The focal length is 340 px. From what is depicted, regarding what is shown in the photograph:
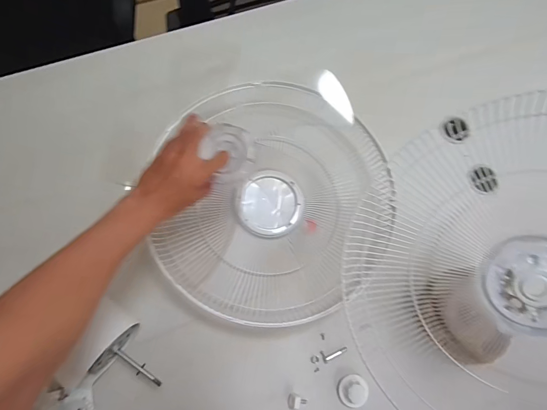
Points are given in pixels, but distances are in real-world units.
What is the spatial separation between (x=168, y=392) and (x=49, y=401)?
172 mm

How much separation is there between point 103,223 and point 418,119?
0.660m

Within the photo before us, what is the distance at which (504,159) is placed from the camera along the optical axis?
24.54 inches

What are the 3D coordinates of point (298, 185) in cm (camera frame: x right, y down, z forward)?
(5.0, -4.0, 68.4)

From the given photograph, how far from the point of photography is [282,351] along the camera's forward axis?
1.966ft

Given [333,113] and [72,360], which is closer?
[72,360]

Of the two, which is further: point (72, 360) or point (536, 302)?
point (72, 360)

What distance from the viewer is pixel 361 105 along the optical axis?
751mm

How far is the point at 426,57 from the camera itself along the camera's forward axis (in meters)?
0.719

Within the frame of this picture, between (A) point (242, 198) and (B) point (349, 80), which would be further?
(B) point (349, 80)

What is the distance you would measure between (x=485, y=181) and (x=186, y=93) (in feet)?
1.982

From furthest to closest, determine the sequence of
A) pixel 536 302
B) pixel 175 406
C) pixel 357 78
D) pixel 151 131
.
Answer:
pixel 357 78 → pixel 151 131 → pixel 175 406 → pixel 536 302

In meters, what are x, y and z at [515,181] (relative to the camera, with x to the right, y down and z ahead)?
(0.434, -0.043, 0.610)

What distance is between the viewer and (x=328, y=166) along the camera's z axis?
0.691 metres

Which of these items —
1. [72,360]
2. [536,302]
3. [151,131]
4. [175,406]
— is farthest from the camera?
[151,131]

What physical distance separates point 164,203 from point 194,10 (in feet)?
2.125

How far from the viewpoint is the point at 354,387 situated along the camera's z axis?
57.7cm

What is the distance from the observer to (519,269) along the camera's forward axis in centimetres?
41.6

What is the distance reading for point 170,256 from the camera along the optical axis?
60.5 centimetres

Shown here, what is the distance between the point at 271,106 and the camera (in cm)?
65.9

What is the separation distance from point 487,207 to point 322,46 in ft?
1.566

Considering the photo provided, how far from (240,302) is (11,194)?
58.8cm

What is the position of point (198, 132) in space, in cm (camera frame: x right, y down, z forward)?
(-10.2, -9.9, 46.6)
